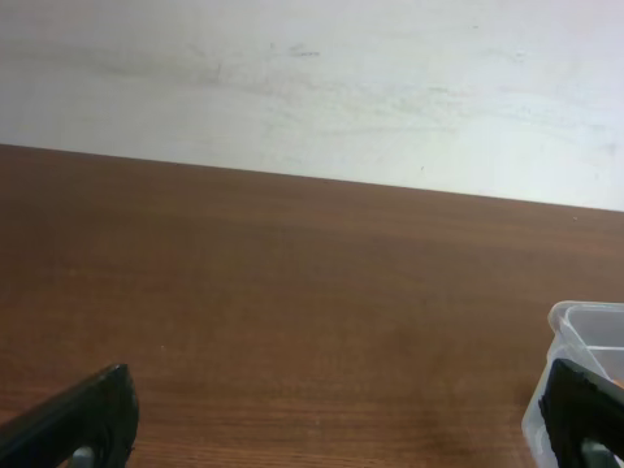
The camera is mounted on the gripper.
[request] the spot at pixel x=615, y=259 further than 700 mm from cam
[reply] no
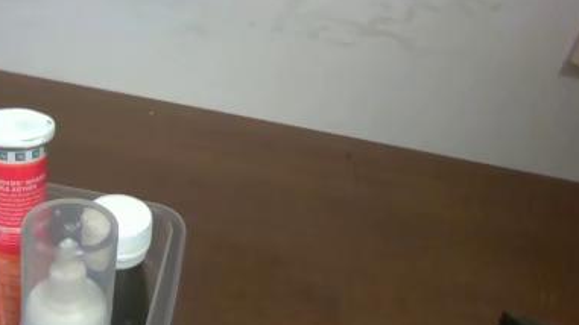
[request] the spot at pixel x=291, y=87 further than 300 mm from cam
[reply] yes
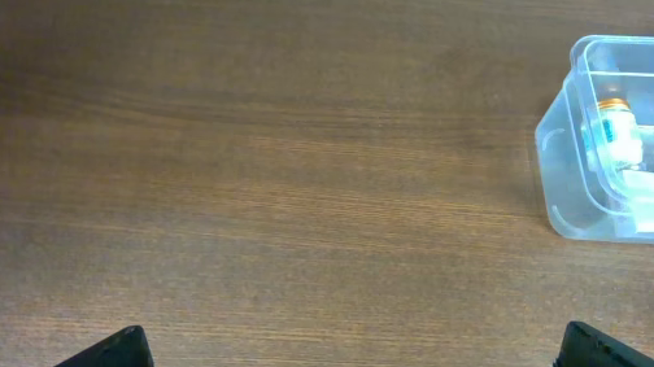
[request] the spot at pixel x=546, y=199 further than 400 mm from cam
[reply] no
